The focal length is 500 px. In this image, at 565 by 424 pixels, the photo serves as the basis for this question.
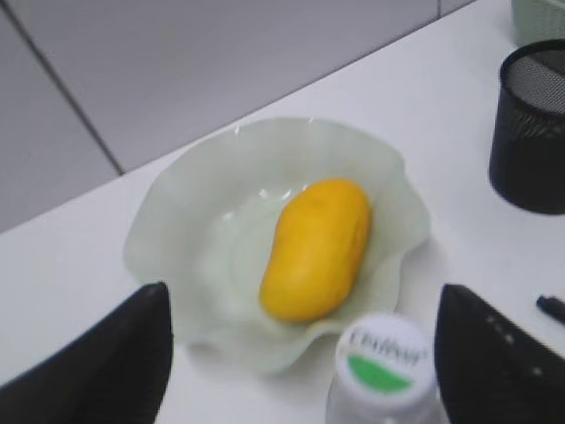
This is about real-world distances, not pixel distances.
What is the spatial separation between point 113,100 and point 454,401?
0.40 meters

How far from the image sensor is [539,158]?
32.8 cm

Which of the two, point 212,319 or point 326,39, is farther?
point 326,39

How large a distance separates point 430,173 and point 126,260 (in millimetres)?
247

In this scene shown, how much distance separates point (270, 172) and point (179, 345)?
0.15 m

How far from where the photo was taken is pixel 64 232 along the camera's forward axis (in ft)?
1.48

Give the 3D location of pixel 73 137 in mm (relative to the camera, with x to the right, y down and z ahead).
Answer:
(-183, -66, 438)

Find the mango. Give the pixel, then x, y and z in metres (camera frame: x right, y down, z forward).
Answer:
(315, 249), at (0.021, 0.024, 0.321)

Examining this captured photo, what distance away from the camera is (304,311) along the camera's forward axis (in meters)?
0.31

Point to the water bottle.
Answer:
(384,379)

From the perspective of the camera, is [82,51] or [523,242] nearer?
[523,242]

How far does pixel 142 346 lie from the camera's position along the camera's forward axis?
10.3 cm

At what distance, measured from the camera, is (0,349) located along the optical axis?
388 mm

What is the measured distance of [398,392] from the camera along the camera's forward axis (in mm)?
147

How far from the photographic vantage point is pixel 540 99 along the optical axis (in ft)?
1.21

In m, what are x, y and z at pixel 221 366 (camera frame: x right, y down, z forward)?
(-0.041, 0.104, 0.343)

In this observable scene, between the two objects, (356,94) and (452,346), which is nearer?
(452,346)

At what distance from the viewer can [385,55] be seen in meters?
0.52

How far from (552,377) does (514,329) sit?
0.02 metres

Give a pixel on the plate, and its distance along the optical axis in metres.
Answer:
(168, 224), 0.381 metres
